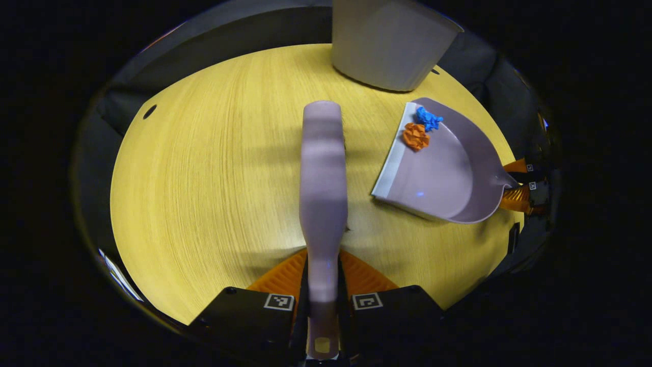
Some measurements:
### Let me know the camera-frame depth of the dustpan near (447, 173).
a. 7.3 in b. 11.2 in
a

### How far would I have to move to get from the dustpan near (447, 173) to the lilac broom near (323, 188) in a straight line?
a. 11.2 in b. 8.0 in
b

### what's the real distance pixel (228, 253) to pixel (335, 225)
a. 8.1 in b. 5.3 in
b

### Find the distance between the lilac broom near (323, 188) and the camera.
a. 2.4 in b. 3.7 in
b

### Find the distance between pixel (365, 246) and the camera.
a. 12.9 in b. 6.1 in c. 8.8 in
b

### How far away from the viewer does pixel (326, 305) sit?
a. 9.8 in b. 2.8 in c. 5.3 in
b

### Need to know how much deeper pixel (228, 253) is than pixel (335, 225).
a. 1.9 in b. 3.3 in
a

